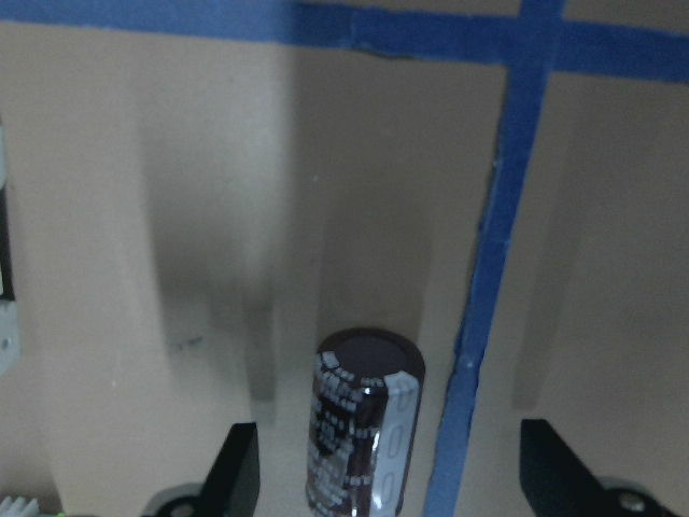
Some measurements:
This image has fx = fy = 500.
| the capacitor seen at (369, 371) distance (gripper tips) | 43 millimeters |
